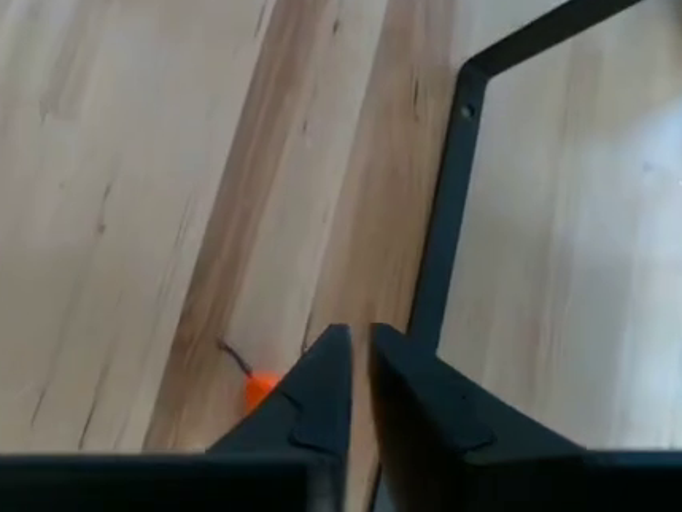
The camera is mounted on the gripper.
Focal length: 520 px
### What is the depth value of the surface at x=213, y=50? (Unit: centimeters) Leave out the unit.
17.0

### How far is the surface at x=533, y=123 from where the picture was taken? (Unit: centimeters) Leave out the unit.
24.7

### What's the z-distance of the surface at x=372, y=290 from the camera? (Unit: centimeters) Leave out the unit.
19.6

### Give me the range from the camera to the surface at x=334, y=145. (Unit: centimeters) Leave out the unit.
19.2

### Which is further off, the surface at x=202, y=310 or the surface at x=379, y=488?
surface at x=379, y=488

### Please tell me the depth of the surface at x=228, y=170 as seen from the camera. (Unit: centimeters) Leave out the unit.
17.0

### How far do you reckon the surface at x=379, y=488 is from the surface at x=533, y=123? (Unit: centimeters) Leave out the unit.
17.6

